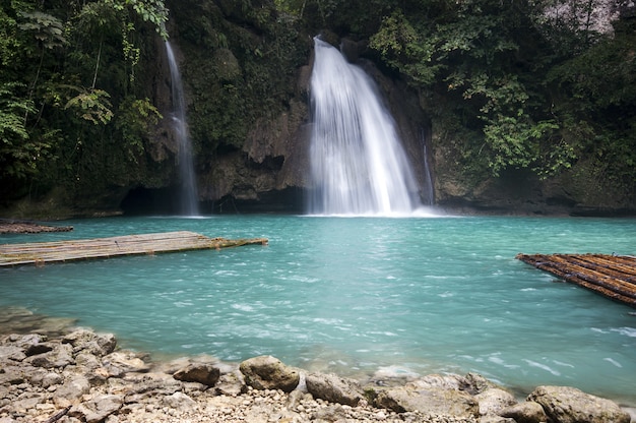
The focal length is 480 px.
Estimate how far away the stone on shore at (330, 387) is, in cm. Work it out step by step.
Endpoints: (305, 379), (361, 398)
Actual size: about 38.4 cm
Size in the image = sqrt((361 - 305)^2 + (398 - 379)^2) = 59 px
Distance from the camera = focal length * actual size / size in the image = 480 * 38.4 / 59 = 312.4 cm
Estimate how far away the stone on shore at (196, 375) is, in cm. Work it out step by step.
Endpoints: (174, 372), (218, 381)
Actual size: about 30.2 cm
Size in the image = sqrt((218 - 174)^2 + (381 - 372)^2) = 45 px
Distance from the camera = focal length * actual size / size in the image = 480 * 30.2 / 45 = 322.1 cm
